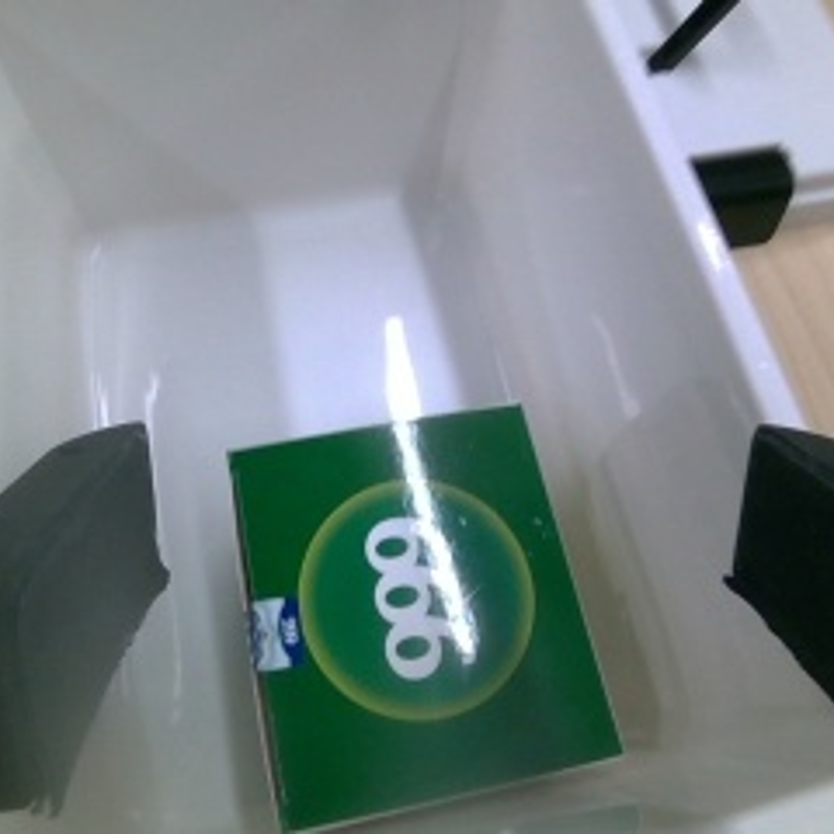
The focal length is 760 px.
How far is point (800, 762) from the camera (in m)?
0.119
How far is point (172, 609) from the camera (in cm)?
24.6
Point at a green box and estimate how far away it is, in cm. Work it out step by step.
Pixel: (425, 665)
Edges: (252, 644), (573, 580)
Span in the image = √((573 − 252)² + (644 − 580)²) = 327 px
Real span ≈ 7.4 cm
Depth = focal length × real span / span in the image = 760 × 7.4 / 327 = 17.2 cm
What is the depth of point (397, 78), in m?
0.252
